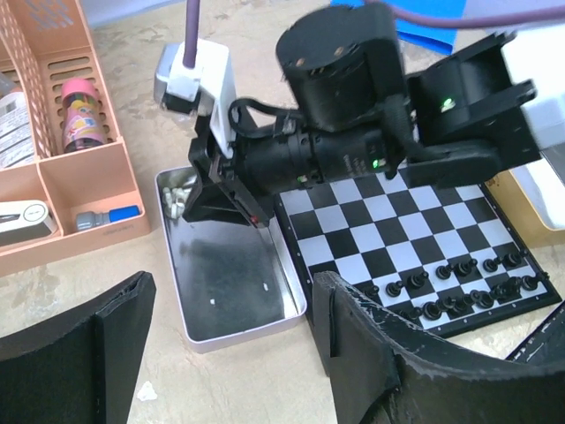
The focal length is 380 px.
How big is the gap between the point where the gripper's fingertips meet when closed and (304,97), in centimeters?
13.1

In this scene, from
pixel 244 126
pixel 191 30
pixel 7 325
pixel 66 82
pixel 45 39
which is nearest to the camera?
pixel 191 30

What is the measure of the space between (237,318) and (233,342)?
0.032m

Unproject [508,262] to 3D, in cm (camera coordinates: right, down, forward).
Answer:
(25.8, 5.8, 44.7)

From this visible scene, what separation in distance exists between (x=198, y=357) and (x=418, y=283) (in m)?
0.242

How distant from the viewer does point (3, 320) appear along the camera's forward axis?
1.157 feet

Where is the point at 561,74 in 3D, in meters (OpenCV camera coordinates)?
(0.149, -0.073, 0.211)

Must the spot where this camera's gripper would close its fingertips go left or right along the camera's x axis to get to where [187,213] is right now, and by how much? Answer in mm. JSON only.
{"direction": "left", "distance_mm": 77}

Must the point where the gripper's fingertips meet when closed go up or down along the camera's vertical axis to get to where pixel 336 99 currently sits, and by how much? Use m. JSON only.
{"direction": "up", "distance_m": 0.093}

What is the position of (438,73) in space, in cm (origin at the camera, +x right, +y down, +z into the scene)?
(10.1, -9.0, 25.3)

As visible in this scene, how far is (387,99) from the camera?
23.6 centimetres

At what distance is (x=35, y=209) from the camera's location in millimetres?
357

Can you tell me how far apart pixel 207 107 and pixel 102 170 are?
7.75 inches

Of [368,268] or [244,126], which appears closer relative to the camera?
[244,126]

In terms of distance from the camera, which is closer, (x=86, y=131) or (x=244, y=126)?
(x=244, y=126)

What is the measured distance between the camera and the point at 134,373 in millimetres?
118

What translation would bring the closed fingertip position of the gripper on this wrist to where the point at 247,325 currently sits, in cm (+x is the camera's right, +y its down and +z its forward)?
(-1.8, 8.9, 23.6)

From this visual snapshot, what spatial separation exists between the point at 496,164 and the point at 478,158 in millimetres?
15

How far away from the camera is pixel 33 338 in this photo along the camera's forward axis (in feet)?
0.248

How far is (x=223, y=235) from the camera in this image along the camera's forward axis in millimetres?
431

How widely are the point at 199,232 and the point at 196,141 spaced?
16.3cm

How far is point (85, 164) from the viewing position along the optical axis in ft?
1.227

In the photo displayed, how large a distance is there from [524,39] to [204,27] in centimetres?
51.0

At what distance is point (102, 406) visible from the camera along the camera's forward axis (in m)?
0.092

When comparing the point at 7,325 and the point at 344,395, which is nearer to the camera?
the point at 344,395

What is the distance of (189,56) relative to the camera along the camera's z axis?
238 millimetres

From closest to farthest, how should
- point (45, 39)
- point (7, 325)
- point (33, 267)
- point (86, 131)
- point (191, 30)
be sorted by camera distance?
point (191, 30) → point (7, 325) → point (33, 267) → point (86, 131) → point (45, 39)
